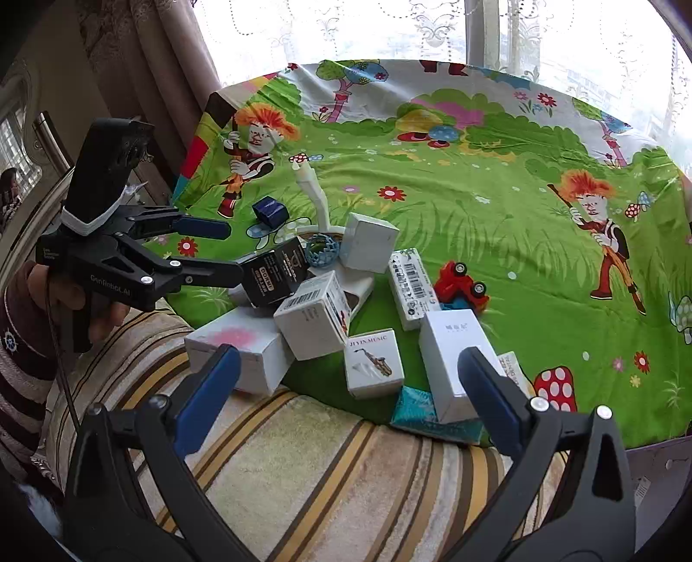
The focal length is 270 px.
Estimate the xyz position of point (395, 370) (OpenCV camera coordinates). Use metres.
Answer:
(0.032, 0.070, 0.174)

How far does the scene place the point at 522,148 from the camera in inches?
14.54

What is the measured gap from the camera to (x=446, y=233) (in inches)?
11.65

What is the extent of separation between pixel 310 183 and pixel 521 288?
0.763ft

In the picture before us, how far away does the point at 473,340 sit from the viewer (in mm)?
170

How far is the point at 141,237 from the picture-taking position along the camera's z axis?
0.18m

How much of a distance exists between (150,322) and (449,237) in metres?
0.34

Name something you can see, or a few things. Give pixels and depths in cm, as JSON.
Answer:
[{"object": "striped cushion", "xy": [329, 454], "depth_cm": 13.2}]

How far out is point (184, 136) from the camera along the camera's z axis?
1.774ft

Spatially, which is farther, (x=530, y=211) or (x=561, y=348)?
(x=530, y=211)

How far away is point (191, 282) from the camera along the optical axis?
14.7 cm

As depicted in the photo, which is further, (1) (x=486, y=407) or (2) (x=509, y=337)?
(2) (x=509, y=337)

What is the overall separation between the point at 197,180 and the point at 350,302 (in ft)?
1.11

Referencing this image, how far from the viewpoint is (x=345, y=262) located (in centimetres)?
23.4

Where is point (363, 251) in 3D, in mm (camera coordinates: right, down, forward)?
(12, -15, 232)

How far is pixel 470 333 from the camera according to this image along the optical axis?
0.581ft

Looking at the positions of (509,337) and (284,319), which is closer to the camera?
(284,319)

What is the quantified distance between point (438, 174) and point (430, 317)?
0.26 meters
